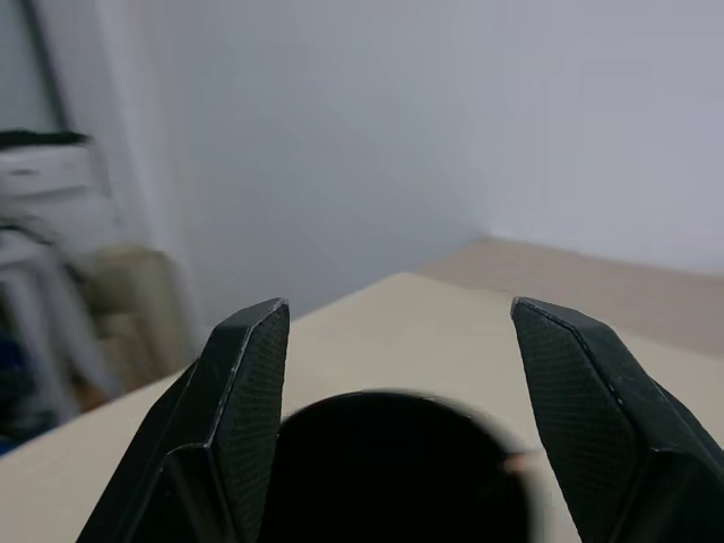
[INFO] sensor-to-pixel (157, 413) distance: 6 centimetres.
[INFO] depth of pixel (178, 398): 7 centimetres.
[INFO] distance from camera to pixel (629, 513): 6 centimetres.
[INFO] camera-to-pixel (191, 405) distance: 6 centimetres.
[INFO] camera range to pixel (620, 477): 6 centimetres.
